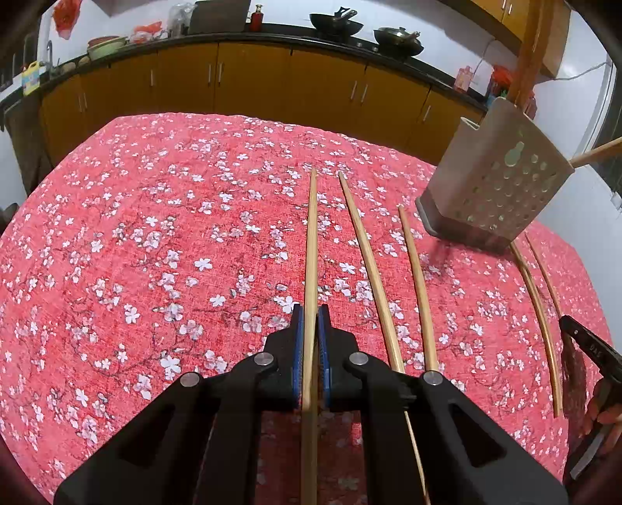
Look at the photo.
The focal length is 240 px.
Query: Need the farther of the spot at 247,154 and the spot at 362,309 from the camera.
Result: The spot at 247,154, it's more distant.
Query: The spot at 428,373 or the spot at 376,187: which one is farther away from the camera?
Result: The spot at 376,187 is deeper.
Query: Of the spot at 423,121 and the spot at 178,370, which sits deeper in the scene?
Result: The spot at 423,121, it's more distant.
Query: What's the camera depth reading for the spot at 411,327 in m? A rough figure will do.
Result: Looks like 0.14 metres.
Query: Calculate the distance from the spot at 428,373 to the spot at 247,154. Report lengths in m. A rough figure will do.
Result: Roughly 0.24 metres.
